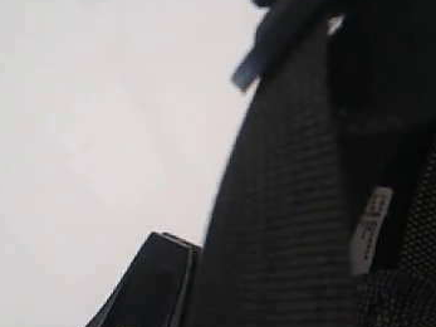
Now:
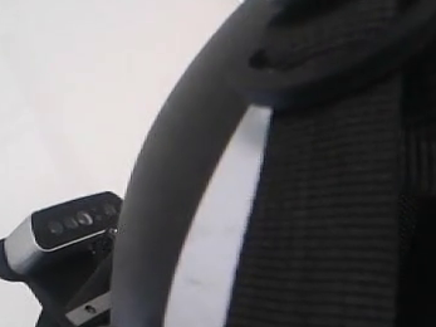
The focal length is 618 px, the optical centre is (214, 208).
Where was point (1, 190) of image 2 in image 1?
[111, 222]
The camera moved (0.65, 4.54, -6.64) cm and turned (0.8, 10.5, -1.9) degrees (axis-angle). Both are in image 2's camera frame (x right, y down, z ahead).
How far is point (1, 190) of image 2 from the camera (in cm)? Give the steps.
In image 1: (111, 222)
Lens distortion: small
Without the rotation = (111, 222) rotated by (-0.8, -10.5, 1.9) degrees = (-11, 226)
Disparity in y = 226 − 190 = 36 px
Pixels from centre = 226 − 208 = 18 px
Depth = (focal length × move down − pixels from centre × move ahead) ÷ disparity = (618 × 4.54 − 18 × (-6.64)) ÷ 36 = (2805.72 − (-119.52)) ÷ 36 = 2925.24 ÷ 36 = 81.3 cm
